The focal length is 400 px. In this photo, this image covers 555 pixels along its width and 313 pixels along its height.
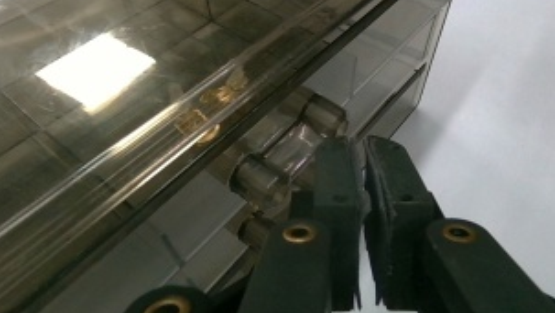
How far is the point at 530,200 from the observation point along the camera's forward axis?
183 millimetres

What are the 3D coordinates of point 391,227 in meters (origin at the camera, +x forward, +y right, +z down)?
(0.075, 0.022, 0.014)

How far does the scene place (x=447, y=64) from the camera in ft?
0.780

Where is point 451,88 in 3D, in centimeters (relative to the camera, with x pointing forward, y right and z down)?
(22.6, 10.4, -4.0)

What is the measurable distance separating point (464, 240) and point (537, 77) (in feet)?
0.715

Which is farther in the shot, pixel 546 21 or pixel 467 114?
pixel 546 21

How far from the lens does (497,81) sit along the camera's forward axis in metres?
0.229

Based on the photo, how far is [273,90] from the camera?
4.04 inches

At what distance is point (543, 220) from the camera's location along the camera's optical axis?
17.7 centimetres

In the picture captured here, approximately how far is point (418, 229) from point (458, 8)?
253mm

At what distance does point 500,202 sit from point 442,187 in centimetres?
2.9

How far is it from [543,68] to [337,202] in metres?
0.231

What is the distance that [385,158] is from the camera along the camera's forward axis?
9.4cm

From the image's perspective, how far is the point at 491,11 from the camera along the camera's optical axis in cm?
26.8

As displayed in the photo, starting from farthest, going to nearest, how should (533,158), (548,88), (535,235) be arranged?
(548,88) > (533,158) > (535,235)

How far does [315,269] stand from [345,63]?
72 mm

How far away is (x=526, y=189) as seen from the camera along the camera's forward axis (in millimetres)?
186

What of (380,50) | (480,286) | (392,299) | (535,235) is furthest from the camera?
(535,235)

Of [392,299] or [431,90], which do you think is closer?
[392,299]

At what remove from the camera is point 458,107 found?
21.8cm

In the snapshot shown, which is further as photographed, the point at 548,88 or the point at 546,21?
the point at 546,21

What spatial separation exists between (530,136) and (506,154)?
0.86 inches

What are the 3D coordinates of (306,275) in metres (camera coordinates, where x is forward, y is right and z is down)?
(0.061, 0.005, 0.018)
